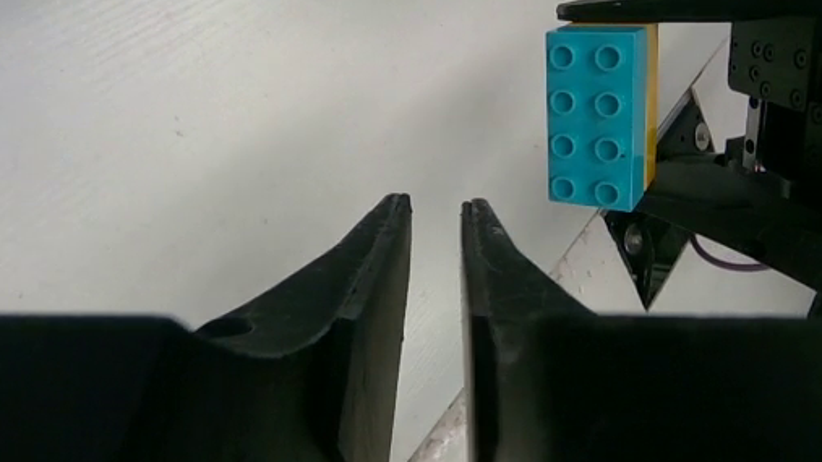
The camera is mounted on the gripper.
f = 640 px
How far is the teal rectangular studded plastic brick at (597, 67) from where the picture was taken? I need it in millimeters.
about 213 millimeters

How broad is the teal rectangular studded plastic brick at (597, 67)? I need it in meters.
about 0.033 meters

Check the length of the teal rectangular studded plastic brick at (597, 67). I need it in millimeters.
about 62 millimeters

